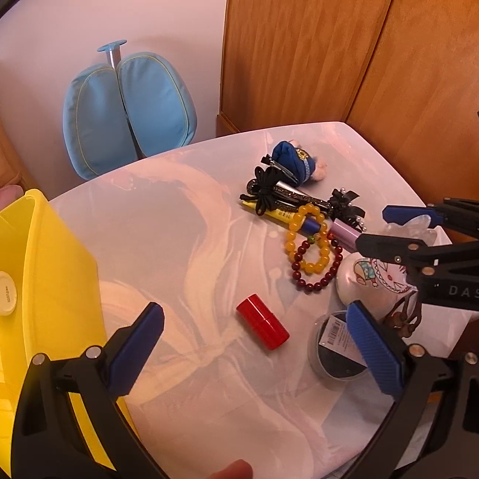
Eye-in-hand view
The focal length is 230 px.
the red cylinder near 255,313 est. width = 1.0 inches
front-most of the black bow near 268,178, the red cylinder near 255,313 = The red cylinder
